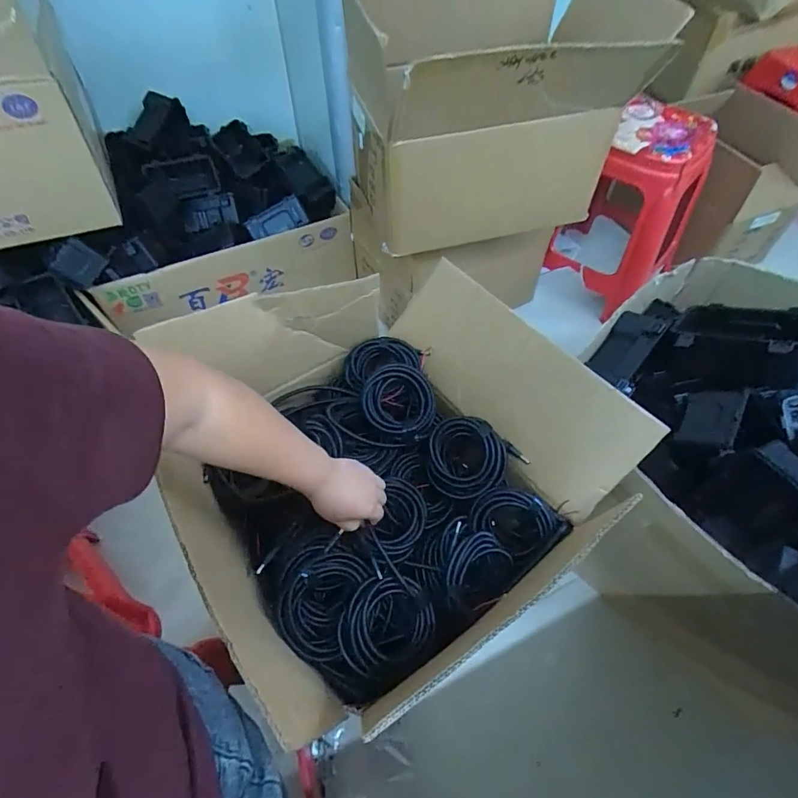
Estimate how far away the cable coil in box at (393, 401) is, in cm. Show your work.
Edge pixels: (359, 400), (434, 400)
Real span ~ 11.6 cm
Span in pixels = 434 - 359 = 75 px
Focal length ~ 460 px
Distance from the camera = focal length * real span / span in pixels = 460 * 11.6 / 75 = 71.1 cm
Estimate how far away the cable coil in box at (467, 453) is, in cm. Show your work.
Edge pixels: (434, 427), (496, 486)
Real span ~ 12.6 cm
Span in pixels = sqrt((496 - 434)**2 + (486 - 427)**2) = 86 px
Distance from the camera = focal length * real span / span in pixels = 460 * 12.6 / 86 = 67.4 cm
